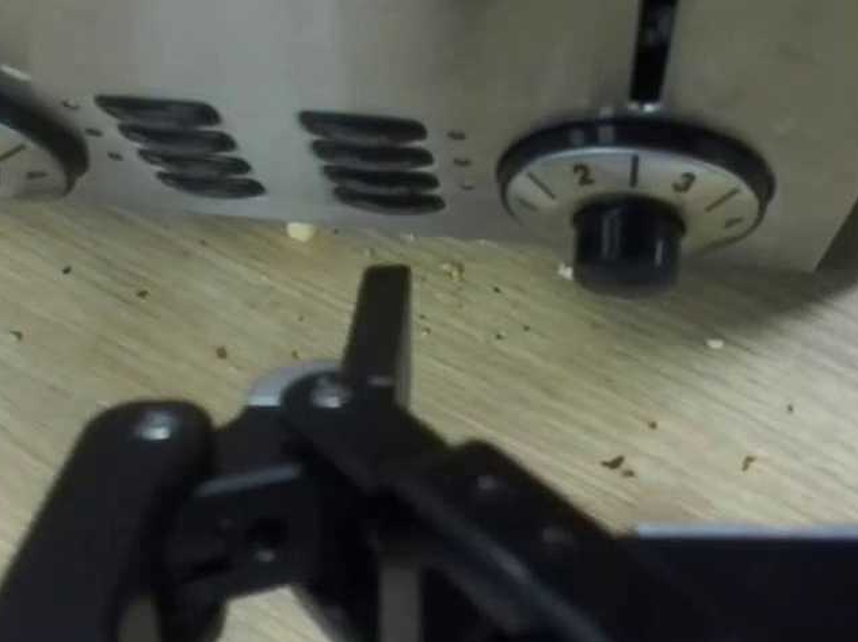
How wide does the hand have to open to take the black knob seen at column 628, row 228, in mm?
19 millimetres

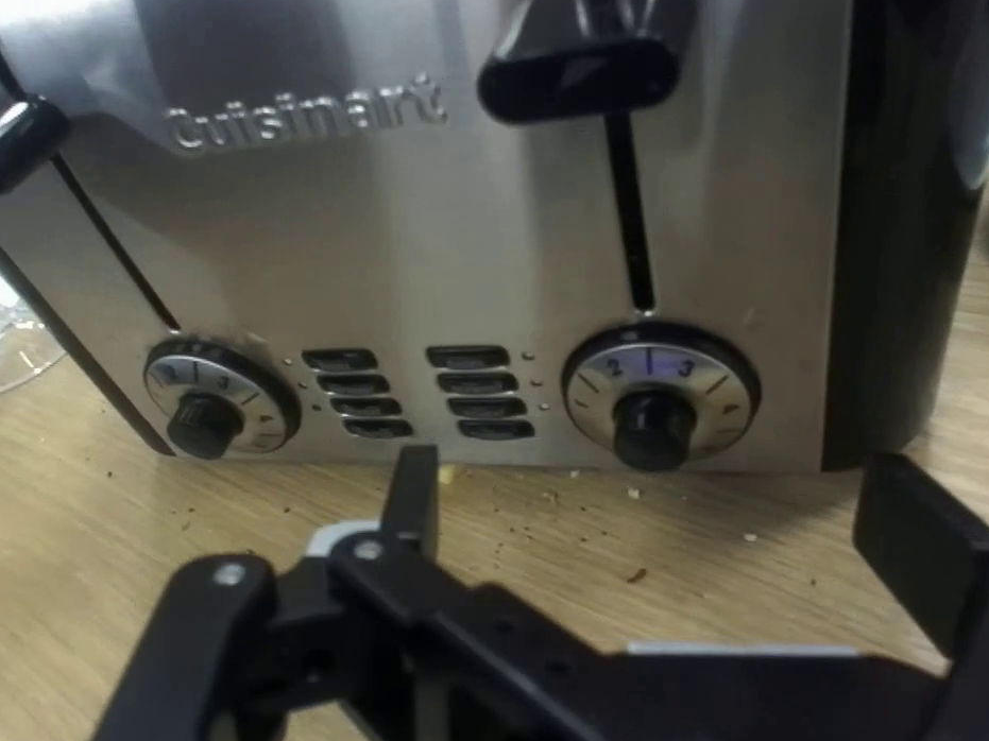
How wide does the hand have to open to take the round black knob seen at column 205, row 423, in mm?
19 millimetres

